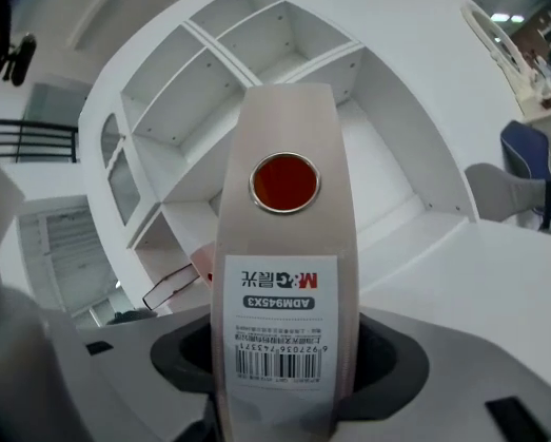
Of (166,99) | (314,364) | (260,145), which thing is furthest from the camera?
(166,99)

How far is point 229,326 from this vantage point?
6.9 centimetres

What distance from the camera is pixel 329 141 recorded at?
9.1 cm

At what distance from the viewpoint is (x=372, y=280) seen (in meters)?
0.356

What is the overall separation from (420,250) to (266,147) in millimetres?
444

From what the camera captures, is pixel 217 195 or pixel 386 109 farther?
pixel 217 195

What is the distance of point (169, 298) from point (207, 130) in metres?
0.646

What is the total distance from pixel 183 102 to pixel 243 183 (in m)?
0.652

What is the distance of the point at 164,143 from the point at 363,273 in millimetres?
889

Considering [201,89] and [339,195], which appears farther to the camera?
[201,89]

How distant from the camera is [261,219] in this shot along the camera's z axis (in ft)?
0.270

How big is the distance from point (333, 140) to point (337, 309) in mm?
96

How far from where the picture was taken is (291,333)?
6.5cm

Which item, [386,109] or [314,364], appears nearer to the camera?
[314,364]

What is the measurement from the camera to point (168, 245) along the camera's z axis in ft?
2.147

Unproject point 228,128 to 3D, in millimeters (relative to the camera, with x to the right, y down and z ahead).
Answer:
(-113, -218, 340)

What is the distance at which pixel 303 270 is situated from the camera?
0.236 ft

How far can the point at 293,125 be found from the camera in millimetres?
96

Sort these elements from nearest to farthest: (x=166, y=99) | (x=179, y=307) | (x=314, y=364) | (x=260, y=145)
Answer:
(x=314, y=364), (x=260, y=145), (x=166, y=99), (x=179, y=307)

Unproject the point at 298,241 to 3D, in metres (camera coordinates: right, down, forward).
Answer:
(0.011, 0.010, 0.077)

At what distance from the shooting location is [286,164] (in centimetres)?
8.8

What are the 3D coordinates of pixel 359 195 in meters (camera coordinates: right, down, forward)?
(0.293, -0.090, 0.508)
